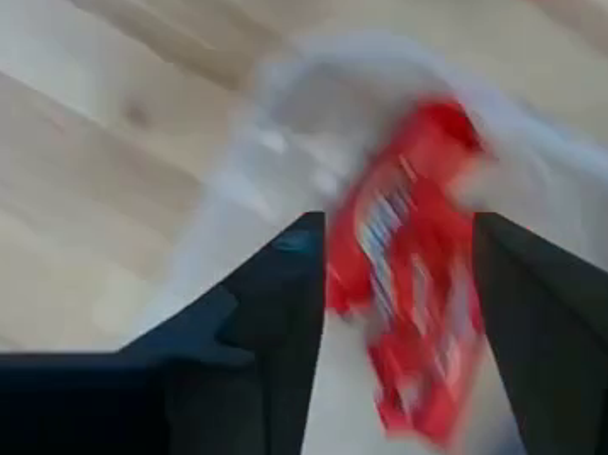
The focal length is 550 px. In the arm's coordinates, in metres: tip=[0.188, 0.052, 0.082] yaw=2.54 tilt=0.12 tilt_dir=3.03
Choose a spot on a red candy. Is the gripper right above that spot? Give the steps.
Red candy: at (405, 269)
Going straight down, the gripper lands at: (364, 126)
Error right in the picture ~ 0.011 m
Error up in the picture ~ -0.045 m
Picture right, in the arm's axes = (cos(yaw), sin(yaw)) = (cos(2.54), sin(2.54)) = (-0.824, 0.566)
Picture up, in the arm's axes = (-sin(yaw), cos(yaw)) = (-0.566, -0.824)
Move = error right * picture right + error up * picture up = 0.011 * (-0.824, 0.566) + (-0.045) * (-0.566, -0.824) = (0.016, 0.043) m
New position = tip + move = (0.188, 0.052) + (0.016, 0.043) = (0.204, 0.095) m
Length of the move = sqrt(0.016**2 + 0.043**2) = 0.046 m
Lined up (within 0.02 m)? 0.046 >= 0.02, so no
